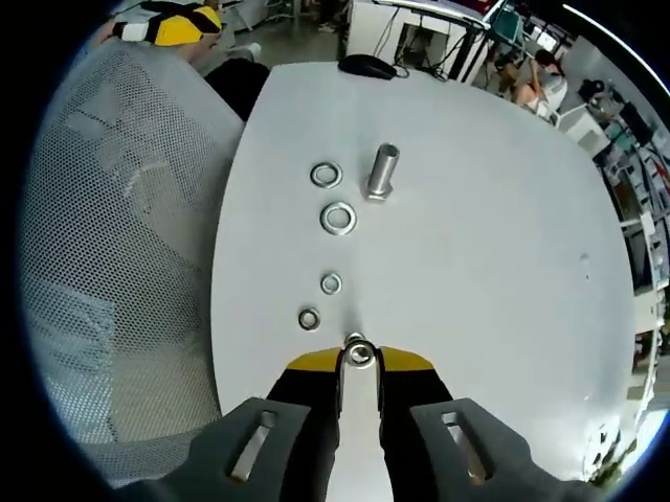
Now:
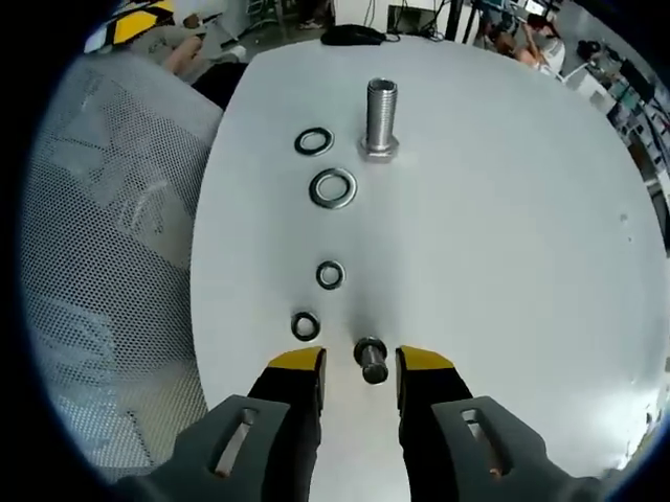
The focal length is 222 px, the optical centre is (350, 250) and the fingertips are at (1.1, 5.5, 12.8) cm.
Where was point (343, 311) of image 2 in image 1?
[339, 311]
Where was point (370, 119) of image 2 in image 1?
[374, 172]
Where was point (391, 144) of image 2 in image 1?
[387, 190]
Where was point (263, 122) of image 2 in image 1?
[282, 147]
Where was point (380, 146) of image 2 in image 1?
[378, 191]
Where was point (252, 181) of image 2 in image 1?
[272, 201]
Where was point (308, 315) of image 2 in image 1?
[311, 311]
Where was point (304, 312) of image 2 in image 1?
[308, 309]
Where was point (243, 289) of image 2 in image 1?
[259, 288]
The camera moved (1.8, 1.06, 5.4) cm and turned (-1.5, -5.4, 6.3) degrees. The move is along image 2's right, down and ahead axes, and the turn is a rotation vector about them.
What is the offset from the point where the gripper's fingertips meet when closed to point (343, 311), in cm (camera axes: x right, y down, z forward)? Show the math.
Match in image 1: (339, 311)
Lens distortion: small
Corrected for the turn = (339, 311) rotated by (1.5, 5.4, -6.3) degrees = (366, 305)
Shift in x = 366 - 343 = 23 px
Pixels from centre = 366 - 350 = 16 px
Depth = (focal length * move right - pixels from centre * move ahead) / shift = (222 * 1.8 - 16 * 5.4) / 23 = (399.6 - 86.4) / 23 = 313.2 / 23 = 13.6 cm
Right of the camera = (x - centre x) * depth / focal length = (343 - 350) * 13.6 / 222 = -0.4 cm
Down from the camera = (y - centre y) * depth / focal length = (311 - 250) * 13.6 / 222 = 3.7 cm
Offset = (right, down, depth) - fingertips = (-0.4, 3.7, 13.6) - (1.1, 5.5, 12.8) = (-1.5, -1.8, 0.8) cm
If I closed now, would that point be between the fingertips? maybe
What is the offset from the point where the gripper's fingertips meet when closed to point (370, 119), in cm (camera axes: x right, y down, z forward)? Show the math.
Match in image 1: (374, 172)
Lens distortion: too large to triangulate
Depth by eye: about 13.6 cm
Right of the camera: about 1.3 cm
Down from the camera: about -9.2 cm
Offset = (right, down, depth) - fingertips = (1.3, -9.2, 13.6) - (1.1, 5.5, 12.8) = (0.2, -14.7, 0.8) cm
If I closed now, would that point be between the fingertips? no
